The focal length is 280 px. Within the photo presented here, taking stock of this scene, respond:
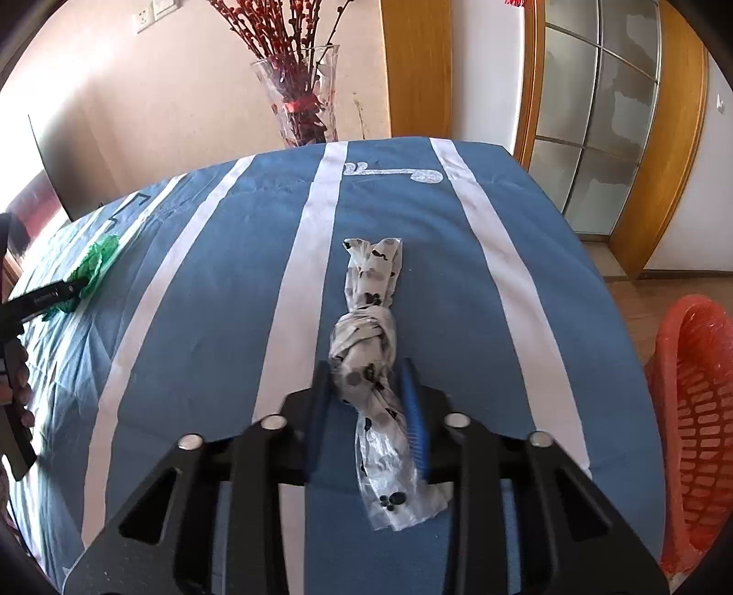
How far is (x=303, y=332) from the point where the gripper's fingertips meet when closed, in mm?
45

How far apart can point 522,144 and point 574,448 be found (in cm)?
82.4

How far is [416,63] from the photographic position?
1.620 ft

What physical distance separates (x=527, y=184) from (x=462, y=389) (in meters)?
0.23

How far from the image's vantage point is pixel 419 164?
0.27 m

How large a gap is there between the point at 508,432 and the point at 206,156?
945mm

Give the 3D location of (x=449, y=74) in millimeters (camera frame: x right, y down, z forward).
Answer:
(204, -546, 510)

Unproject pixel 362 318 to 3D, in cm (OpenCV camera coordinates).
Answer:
(-0.2, 1.0, 13.3)

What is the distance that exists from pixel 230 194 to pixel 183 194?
102 millimetres

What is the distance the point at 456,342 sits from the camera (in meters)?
0.14

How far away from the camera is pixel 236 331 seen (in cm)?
15.4

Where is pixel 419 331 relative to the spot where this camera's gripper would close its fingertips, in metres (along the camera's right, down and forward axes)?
(0.027, -0.019, 0.016)

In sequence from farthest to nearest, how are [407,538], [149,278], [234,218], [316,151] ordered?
[316,151], [234,218], [149,278], [407,538]

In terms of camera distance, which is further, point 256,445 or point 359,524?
point 359,524

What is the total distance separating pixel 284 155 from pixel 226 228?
0.16m

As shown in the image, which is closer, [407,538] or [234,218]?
[407,538]

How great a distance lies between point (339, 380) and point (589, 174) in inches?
59.08

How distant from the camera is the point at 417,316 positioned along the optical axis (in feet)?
0.50

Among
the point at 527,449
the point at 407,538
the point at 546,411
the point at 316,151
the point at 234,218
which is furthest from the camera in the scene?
the point at 316,151

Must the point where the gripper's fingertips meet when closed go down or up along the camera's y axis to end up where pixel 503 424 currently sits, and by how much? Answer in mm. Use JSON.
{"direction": "down", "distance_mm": 21}

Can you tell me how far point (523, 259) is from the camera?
0.17 m

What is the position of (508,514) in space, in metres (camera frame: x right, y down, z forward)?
(0.060, 0.091, 0.081)

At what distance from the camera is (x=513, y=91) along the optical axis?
526mm

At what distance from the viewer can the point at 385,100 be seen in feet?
1.94

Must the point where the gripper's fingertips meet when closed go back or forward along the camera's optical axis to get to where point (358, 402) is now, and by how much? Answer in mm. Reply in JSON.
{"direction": "back", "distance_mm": 18}

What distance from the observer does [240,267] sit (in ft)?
0.62

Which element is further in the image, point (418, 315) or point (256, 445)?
point (418, 315)
